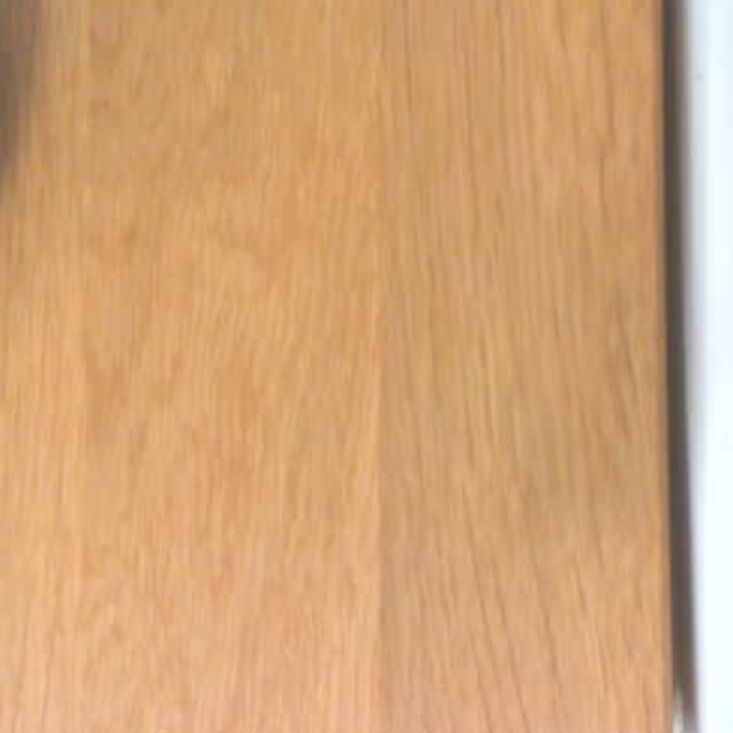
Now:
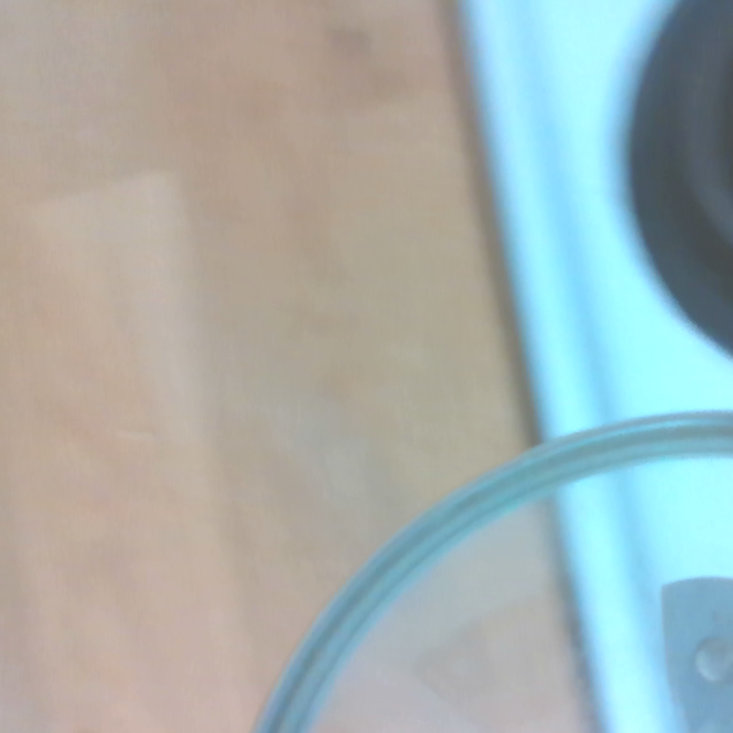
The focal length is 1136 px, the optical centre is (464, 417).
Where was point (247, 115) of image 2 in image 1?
out of view
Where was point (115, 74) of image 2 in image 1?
out of view
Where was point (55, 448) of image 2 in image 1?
out of view
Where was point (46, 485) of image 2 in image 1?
out of view
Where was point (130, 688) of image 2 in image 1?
out of view
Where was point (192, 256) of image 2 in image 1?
out of view
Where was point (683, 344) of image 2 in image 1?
out of view
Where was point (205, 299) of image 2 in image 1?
out of view
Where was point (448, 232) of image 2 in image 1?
out of view
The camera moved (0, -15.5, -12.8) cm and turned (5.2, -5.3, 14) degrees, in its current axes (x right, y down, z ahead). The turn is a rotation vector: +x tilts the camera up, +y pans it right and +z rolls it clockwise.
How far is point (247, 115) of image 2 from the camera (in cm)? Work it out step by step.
Match in image 1: out of view, so can't triangulate
Depth ~ 38.9 cm
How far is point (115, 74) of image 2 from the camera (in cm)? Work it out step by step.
Match in image 1: out of view, so can't triangulate
Depth ~ 39.8 cm
